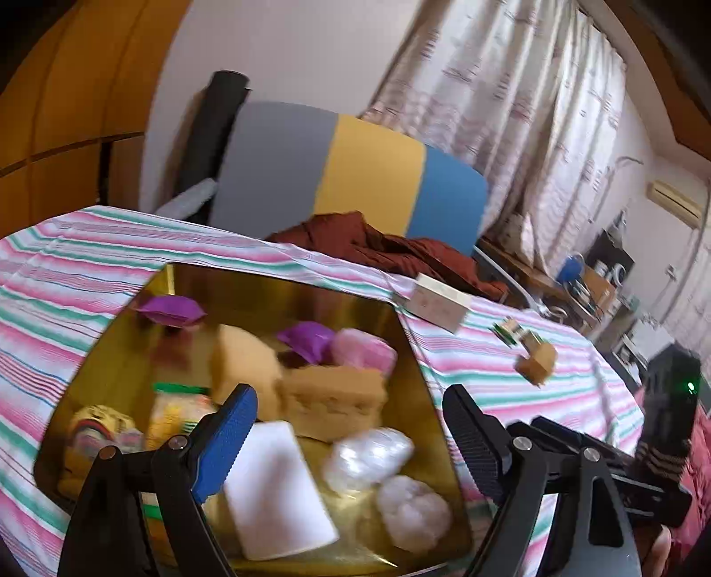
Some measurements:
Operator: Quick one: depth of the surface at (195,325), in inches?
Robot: 10.3
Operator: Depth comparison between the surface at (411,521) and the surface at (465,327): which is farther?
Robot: surface at (465,327)
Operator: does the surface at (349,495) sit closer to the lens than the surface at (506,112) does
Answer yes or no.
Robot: Yes
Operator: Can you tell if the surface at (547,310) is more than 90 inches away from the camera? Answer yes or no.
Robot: No
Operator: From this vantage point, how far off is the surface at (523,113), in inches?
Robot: 34.7
